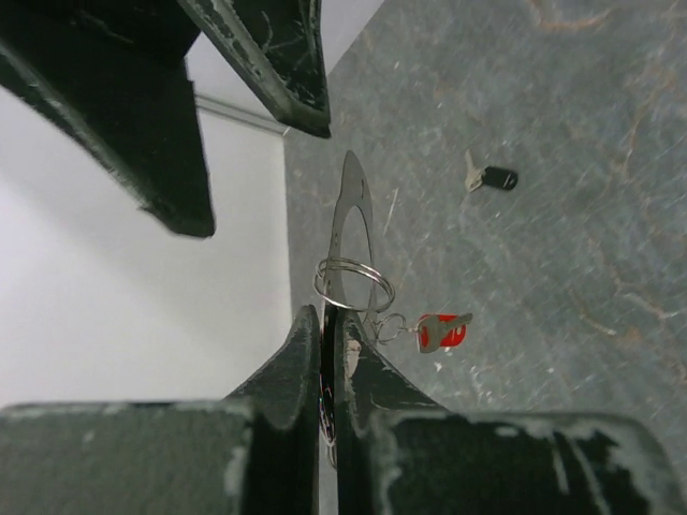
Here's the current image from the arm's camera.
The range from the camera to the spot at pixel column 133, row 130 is 0.132 m.
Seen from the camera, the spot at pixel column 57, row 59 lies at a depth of 0.125 m.
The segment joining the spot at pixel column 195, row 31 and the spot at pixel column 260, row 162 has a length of 0.868 m.
